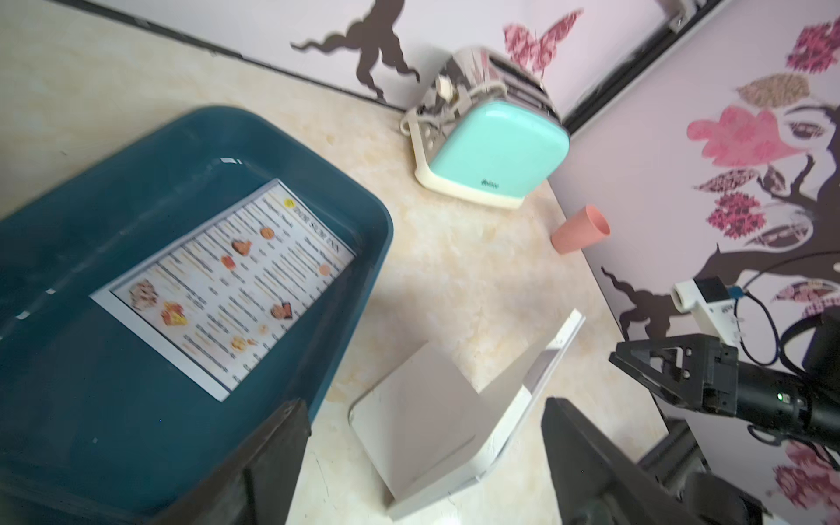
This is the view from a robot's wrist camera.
With a close-up lens at one fixed working distance, which of the mint toaster or the pink cup would take more scanning to image completely? The mint toaster
A horizontal line sweeps down the photo from the top edge. Which of the pink cup or the mint toaster does it touch first? The mint toaster
If the pink cup were laid flat and centered on top of the mint toaster, would it overhang the edges? No
